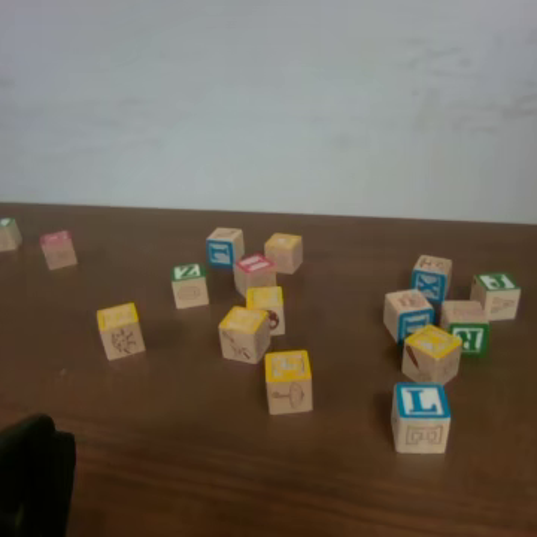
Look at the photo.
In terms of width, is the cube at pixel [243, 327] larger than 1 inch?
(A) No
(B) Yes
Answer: B
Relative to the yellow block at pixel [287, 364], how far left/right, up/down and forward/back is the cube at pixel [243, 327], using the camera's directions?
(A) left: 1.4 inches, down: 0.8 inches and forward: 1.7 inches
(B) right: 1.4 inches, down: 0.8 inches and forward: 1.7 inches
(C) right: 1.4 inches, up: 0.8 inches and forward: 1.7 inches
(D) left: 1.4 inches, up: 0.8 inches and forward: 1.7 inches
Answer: D
